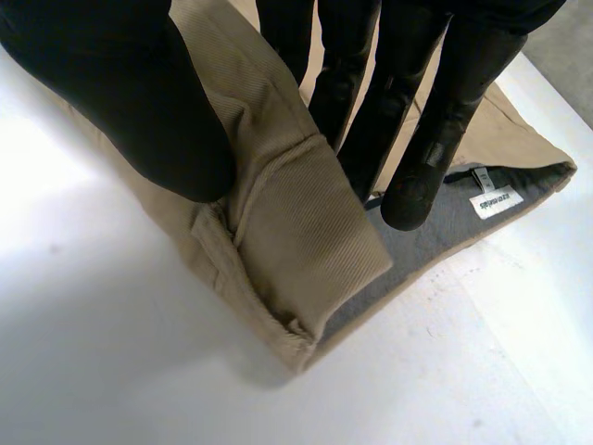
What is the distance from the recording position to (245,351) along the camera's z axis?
13.1 cm

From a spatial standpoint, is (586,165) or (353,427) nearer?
(353,427)

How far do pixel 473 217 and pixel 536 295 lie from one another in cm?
6.5

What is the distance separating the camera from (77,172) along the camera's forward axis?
0.448 feet

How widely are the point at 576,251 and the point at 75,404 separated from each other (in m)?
0.36

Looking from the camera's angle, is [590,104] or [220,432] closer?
[220,432]

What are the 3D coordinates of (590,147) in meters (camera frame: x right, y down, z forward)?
(0.413, -0.099, 0.502)

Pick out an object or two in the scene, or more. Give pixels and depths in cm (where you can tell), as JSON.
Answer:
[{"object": "white label", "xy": [491, 198], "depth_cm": 25.9}, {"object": "tan cloth", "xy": [296, 223]}]

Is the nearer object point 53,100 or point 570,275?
point 53,100

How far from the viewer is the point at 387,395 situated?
0.15 metres

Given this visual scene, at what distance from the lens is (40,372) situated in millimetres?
104

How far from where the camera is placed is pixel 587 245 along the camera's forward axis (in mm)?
317

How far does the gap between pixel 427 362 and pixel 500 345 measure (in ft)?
0.19

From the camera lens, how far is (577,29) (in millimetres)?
556

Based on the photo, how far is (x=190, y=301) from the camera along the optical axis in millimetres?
132

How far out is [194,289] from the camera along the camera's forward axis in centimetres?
13.4

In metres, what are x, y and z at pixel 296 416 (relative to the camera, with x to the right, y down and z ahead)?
(0.001, 0.069, 0.127)

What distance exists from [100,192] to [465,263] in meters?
0.20
